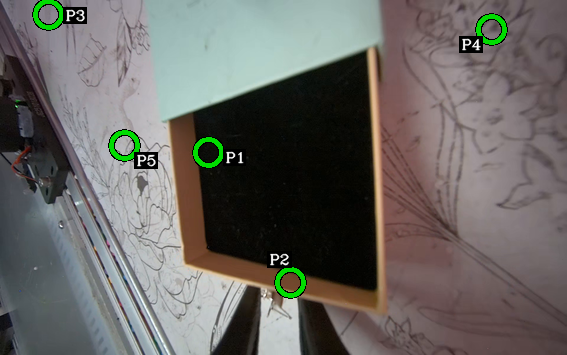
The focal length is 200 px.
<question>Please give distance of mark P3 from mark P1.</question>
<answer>~29.8 cm</answer>
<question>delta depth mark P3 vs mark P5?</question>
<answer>~4.8 cm</answer>
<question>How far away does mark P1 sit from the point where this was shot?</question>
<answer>~9.9 cm</answer>
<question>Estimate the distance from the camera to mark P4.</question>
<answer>~6.6 cm</answer>
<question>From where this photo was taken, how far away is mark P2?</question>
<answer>~7.8 cm</answer>
